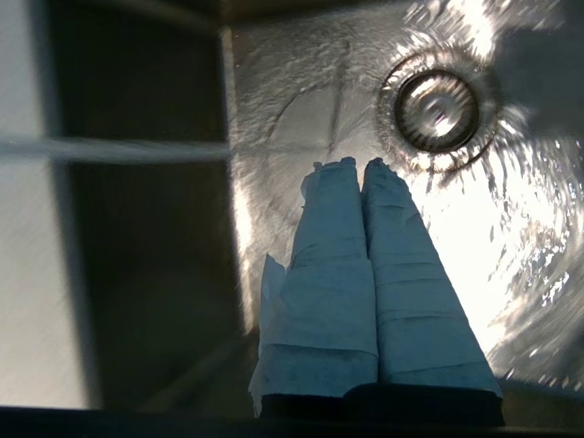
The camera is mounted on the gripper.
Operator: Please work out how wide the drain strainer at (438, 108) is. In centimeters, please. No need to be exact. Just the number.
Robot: 12
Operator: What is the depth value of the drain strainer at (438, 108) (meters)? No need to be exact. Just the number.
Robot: 0.44
